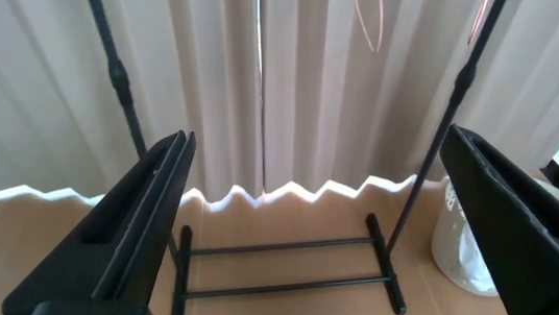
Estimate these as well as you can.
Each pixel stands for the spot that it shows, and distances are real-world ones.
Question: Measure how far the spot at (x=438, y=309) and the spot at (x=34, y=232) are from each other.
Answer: 156 centimetres

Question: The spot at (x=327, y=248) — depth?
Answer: 136 centimetres

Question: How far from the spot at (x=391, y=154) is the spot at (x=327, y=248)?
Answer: 49 centimetres

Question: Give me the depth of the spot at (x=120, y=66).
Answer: 66 centimetres

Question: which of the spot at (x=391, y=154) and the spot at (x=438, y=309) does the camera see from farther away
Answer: the spot at (x=391, y=154)

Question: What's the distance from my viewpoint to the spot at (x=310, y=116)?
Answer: 126 centimetres

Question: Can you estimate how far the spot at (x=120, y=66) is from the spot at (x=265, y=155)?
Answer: 73 centimetres

